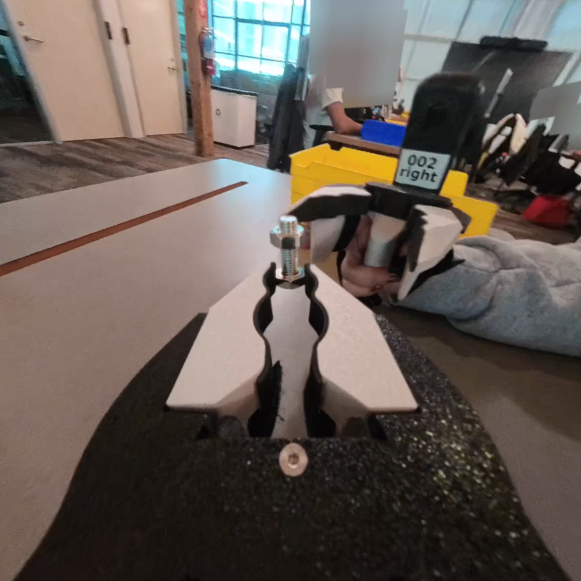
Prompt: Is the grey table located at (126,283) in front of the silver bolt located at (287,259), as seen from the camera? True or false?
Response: false

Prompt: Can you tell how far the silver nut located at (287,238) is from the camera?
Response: 123 mm

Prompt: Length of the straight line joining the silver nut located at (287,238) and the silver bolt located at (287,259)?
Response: 12 mm

